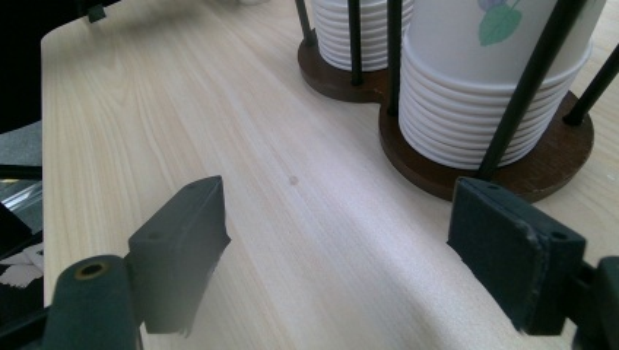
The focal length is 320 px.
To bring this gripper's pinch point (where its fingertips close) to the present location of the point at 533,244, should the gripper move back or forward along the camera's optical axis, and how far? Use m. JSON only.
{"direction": "back", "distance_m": 0.047}

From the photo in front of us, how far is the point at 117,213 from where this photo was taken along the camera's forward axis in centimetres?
20.0

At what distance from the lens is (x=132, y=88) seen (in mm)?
283

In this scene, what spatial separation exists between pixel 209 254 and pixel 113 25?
1.327ft

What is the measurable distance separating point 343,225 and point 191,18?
30.4 centimetres

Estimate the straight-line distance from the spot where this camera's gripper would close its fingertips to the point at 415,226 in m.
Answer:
0.065

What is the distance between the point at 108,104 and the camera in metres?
0.274

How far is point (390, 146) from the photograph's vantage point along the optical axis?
17.6 cm

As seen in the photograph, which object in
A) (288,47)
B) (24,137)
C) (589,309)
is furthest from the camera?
(24,137)

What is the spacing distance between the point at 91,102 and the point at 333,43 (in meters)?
0.225

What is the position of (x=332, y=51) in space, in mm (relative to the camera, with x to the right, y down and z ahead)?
(16, -85, 216)

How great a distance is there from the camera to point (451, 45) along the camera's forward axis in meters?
0.117

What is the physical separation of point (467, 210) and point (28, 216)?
1533mm

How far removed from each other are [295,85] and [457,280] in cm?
17.1

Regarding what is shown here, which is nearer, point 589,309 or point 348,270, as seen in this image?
point 589,309

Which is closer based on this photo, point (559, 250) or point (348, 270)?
point (559, 250)

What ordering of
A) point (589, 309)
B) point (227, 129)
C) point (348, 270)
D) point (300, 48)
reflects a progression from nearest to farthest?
point (589, 309)
point (348, 270)
point (227, 129)
point (300, 48)

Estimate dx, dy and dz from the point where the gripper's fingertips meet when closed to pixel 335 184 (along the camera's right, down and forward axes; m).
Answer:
(0.006, -0.003, 0.069)

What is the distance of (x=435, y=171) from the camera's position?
0.159 meters

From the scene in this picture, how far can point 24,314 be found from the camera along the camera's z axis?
0.832 feet

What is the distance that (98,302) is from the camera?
0.054m

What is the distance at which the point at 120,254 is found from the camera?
18.0 centimetres

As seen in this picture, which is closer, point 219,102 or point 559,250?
point 559,250

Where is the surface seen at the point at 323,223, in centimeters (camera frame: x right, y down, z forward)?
(0.8, 2.6, 16.8)

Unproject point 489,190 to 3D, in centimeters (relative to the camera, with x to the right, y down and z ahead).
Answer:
(5.0, 0.4, 8.6)

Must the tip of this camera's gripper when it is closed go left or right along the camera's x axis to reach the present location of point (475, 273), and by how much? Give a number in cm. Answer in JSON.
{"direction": "right", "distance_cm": 3.8}

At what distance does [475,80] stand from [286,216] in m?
0.110
